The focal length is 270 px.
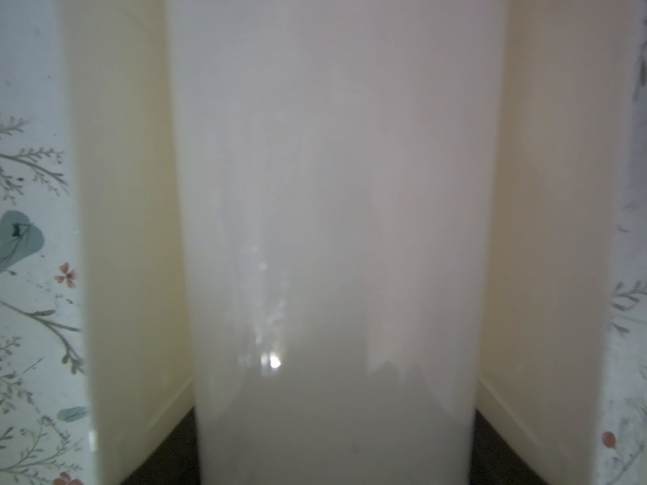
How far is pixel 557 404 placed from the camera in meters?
0.115

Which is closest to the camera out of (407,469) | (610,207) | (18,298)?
(407,469)

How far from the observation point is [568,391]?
0.114 meters

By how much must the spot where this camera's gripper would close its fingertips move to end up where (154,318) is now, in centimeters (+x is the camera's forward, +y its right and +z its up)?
(2.7, -7.9, 1.8)

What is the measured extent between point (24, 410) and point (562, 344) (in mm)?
247

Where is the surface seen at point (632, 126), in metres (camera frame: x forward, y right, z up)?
(0.096, 0.115, 0.040)

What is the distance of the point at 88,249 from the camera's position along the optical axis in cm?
12.1

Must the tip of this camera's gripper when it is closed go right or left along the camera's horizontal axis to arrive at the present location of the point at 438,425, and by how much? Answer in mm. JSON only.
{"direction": "right", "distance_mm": 26}

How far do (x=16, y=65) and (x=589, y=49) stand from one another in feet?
0.713

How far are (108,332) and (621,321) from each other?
22.1 centimetres

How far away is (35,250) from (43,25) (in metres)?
0.084

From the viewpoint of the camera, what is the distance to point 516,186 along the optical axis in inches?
4.05

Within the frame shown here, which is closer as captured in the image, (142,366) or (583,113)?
(583,113)

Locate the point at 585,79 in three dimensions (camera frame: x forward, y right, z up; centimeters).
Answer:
(9.5, 9.6, 5.6)

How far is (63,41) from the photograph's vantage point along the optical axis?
108mm

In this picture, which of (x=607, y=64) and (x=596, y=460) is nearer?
(x=607, y=64)

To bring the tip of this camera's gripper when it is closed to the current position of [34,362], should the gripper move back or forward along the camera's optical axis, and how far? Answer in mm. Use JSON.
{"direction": "forward", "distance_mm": 36}

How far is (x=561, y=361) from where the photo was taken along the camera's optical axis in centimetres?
11.2

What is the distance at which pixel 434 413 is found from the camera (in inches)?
3.14

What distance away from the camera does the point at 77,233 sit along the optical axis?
0.393 feet

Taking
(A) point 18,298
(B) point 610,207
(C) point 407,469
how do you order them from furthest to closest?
1. (A) point 18,298
2. (B) point 610,207
3. (C) point 407,469

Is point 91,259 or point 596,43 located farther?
point 91,259

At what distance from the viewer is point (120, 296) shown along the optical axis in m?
0.123

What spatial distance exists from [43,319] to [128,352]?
0.040 m

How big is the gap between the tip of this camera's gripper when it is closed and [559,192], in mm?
110

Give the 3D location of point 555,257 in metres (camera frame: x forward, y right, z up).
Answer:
(0.106, 0.094, -0.006)

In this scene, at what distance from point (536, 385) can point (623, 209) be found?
2.97 inches
